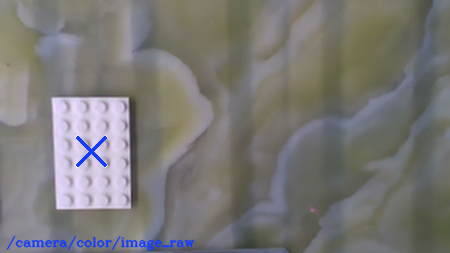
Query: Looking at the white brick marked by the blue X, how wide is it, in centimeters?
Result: It measures about 3.3 centimetres.
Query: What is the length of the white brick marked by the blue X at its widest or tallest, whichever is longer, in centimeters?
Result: Approximately 4.7 centimetres.
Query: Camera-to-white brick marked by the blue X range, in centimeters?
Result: Approximately 25.3 centimetres.
